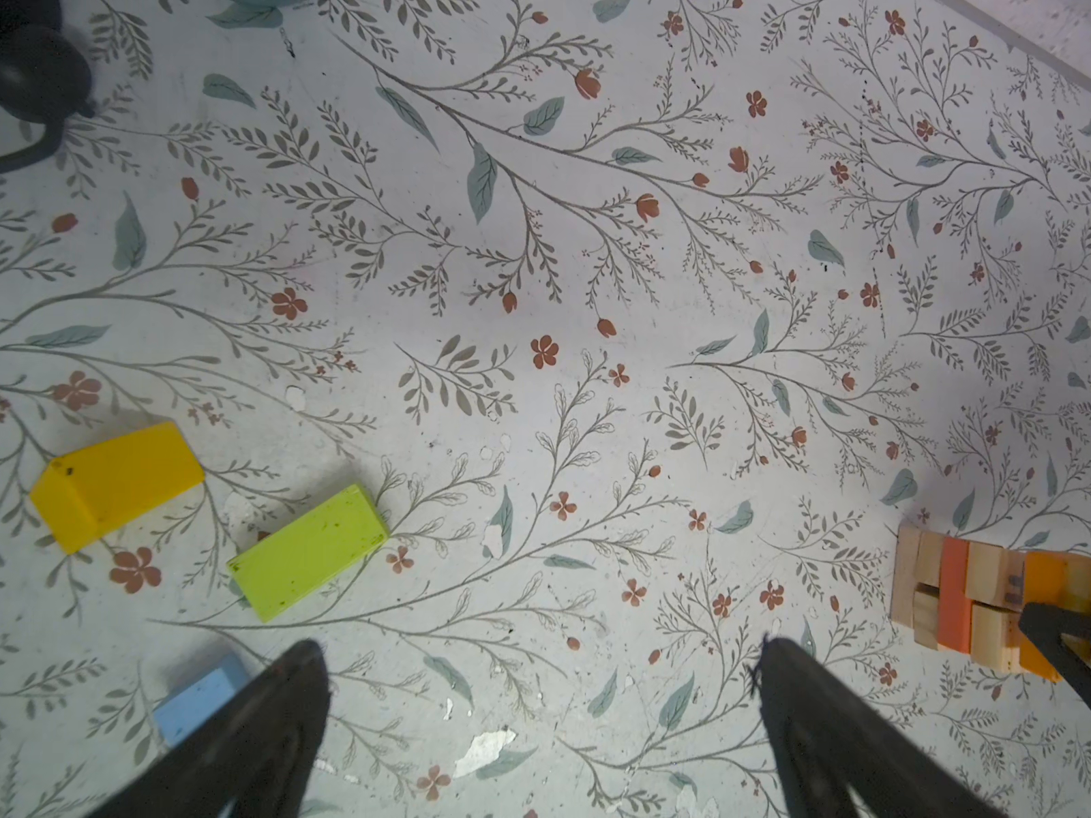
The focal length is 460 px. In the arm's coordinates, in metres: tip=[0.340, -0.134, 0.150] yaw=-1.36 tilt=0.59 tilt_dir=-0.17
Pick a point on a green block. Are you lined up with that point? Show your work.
Green block: at (309, 553)
Going straight down, the gripper lands at: (476, 533)
Gap right in the image: about -0.075 m
Gap up in the image: about -0.001 m
Image right, in the arm's axes = (cos(yaw), sin(yaw)) = (cos(-1.36), sin(-1.36)) = (0.209, -0.978)
Image up, in the arm's axes = (-sin(yaw), cos(yaw)) = (0.978, 0.209)
Move = gap right * image right + gap up * image up = -0.075 * (0.209, -0.978) + (-0.001) * (0.978, 0.209) = (-0.017, 0.073) m
New position = tip + move = (0.340, -0.134) + (-0.017, 0.073) = (0.323, -0.061) m
Distance to move = sqrt((-0.017)^2 + 0.073^2) = 0.075 m
Lined up (within 0.02 m)? 0.075 >= 0.02, so no
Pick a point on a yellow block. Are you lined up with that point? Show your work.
Yellow block: at (118, 481)
Going straight down, the gripper lands at: (476, 533)
Gap right in the image: about -0.144 m
Gap up in the image: about 0.030 m
Image right, in the arm's axes = (cos(yaw), sin(yaw)) = (cos(-1.36), sin(-1.36)) = (0.209, -0.978)
Image up, in the arm's axes = (-sin(yaw), cos(yaw)) = (0.978, 0.209)
Move = gap right * image right + gap up * image up = -0.144 * (0.209, -0.978) + 0.030 * (0.978, 0.209) = (-0.001, 0.147) m
New position = tip + move = (0.340, -0.134) + (-0.001, 0.147) = (0.339, 0.013) m
Distance to move = sqrt((-0.001)^2 + 0.147^2) = 0.147 m
Lined up (within 0.02 m)? 0.147 >= 0.02, so no
